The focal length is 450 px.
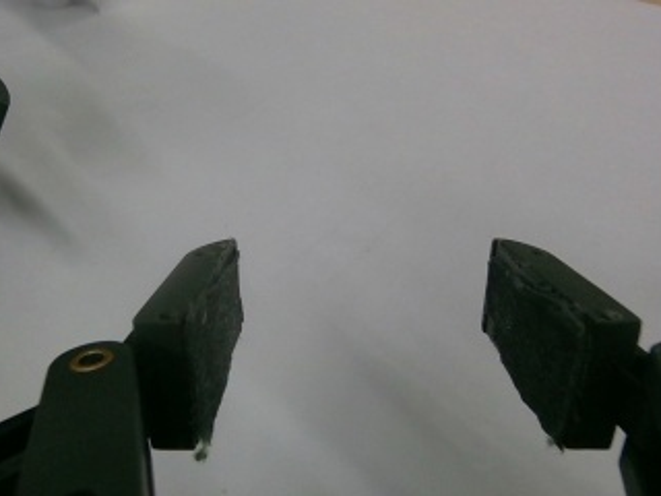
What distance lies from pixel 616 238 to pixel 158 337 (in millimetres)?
179

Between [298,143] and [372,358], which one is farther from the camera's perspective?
[298,143]

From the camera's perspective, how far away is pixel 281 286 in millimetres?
172

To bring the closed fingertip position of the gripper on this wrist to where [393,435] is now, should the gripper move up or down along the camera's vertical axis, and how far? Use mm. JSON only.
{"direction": "down", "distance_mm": 51}

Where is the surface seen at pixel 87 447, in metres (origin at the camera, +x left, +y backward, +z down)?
(0.028, -0.051, 0.023)

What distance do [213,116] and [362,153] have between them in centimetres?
8.3

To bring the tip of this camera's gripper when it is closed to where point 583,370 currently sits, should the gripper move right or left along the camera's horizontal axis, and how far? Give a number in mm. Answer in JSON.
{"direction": "right", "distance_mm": 30}

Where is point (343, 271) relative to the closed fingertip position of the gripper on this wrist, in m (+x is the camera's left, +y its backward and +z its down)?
(0.003, -0.062, 0.003)

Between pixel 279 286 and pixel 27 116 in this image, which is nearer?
pixel 279 286

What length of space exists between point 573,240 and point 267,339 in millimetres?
125

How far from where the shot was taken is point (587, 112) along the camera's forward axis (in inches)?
8.82

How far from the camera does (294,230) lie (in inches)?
7.39

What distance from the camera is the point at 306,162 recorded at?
0.212m

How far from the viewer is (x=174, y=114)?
9.36 inches

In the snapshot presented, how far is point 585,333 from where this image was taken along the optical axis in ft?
0.220

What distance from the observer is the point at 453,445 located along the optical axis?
0.446 feet

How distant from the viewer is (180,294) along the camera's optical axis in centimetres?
7.5

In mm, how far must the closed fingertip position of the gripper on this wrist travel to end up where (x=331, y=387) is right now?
54

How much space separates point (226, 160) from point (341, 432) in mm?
136

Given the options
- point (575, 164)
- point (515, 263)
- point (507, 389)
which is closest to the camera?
point (515, 263)

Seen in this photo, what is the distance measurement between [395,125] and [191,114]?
4.24 inches

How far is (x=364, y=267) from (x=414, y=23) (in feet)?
0.612

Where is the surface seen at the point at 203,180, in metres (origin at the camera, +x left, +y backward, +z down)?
(0.059, -0.208, -0.031)

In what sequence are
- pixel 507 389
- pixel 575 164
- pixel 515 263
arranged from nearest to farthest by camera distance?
pixel 515 263, pixel 507 389, pixel 575 164

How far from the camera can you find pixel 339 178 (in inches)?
8.04

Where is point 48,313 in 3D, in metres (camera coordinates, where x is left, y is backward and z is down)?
(0.107, -0.169, 0.025)

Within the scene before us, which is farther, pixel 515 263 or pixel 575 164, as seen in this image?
pixel 575 164
